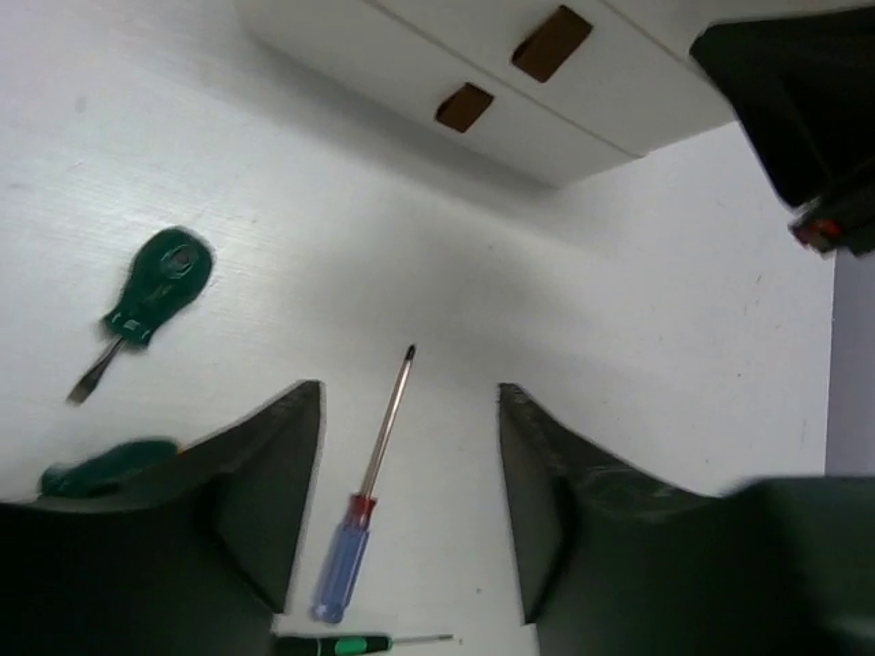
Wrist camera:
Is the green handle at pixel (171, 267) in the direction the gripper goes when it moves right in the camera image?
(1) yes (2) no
2
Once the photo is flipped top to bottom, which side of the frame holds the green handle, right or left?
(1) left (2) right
1
